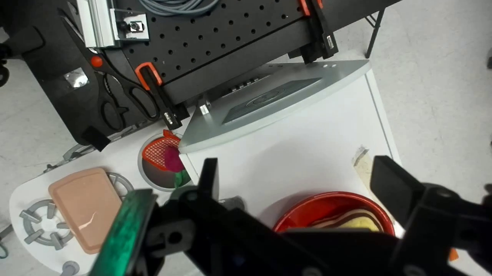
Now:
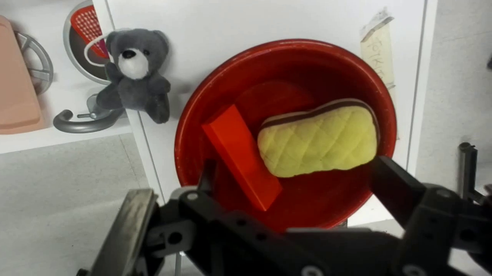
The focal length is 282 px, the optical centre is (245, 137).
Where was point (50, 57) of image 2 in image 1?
[132, 183]
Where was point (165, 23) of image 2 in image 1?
[238, 191]
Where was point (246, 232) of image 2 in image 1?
on the gripper
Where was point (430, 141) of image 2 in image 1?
[458, 147]
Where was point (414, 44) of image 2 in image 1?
hidden
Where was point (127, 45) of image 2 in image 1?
hidden
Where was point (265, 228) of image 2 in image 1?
on the gripper
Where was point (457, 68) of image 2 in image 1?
[458, 78]
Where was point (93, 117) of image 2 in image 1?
hidden
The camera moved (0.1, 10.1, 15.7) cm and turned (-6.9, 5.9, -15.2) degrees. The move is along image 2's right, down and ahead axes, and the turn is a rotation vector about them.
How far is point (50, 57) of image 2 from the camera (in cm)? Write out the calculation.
Same point in image 1: (132, 183)
Lens distortion: small
With the camera's turn undone = (132, 183) rotated by (6.9, -5.9, 15.2) degrees = (94, 114)
Parallax in y = 114 - 57 = 57 px
Pixels from centre = 114 - 137 = -23 px
Depth = (focal length * move down - pixels from centre * move ahead) / parallax = (282 * 10.1 - (-23) * 15.7) / 57 = (2848.2 - (-361.1)) / 57 = 3209.3 / 57 = 56.3 cm
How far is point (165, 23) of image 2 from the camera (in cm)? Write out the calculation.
Same point in image 1: (238, 191)
Lens distortion: small
With the camera's turn undone = (238, 191) rotated by (6.9, -5.9, 15.2) degrees = (200, 150)
Parallax in y = 150 - 23 = 127 px
Pixels from centre = 150 - 137 = 13 px
Depth = (focal length * move down - pixels from centre * move ahead) / parallax = (282 * 10.1 - 13 * 15.7) / 127 = (2848.2 - 204.1) / 127 = 2644.1 / 127 = 20.8 cm
